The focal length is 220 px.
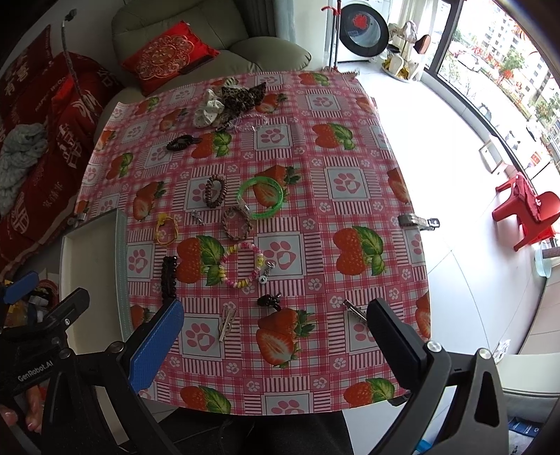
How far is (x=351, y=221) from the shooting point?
1.126 ft

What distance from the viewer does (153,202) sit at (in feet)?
1.217

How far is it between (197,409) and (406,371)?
338 millimetres

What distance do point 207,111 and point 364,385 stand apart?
600 millimetres

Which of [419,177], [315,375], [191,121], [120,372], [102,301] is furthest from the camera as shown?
[419,177]

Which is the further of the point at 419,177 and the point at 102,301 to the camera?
the point at 419,177

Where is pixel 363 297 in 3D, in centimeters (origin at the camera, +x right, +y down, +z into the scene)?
(12.6, 10.5, 29.8)

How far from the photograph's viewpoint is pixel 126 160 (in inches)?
16.67

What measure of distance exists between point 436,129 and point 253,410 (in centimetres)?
190.7

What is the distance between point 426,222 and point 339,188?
0.623ft

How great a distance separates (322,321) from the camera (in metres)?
0.287

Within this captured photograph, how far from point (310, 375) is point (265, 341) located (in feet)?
0.282

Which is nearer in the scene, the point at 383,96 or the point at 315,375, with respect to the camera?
the point at 315,375

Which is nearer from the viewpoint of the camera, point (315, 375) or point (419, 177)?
point (315, 375)

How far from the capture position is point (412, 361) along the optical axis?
60mm

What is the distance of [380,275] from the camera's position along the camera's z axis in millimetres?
309

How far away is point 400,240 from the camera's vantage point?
330 mm

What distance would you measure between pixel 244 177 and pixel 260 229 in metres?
0.107

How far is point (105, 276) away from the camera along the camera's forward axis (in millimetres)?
312

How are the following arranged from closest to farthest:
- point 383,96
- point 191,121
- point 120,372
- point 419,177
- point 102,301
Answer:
point 120,372 → point 102,301 → point 191,121 → point 419,177 → point 383,96

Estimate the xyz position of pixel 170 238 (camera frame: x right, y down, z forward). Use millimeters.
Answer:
(-189, 18, 342)

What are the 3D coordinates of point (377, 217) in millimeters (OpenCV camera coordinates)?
(169, -19, 346)

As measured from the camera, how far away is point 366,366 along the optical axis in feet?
0.843
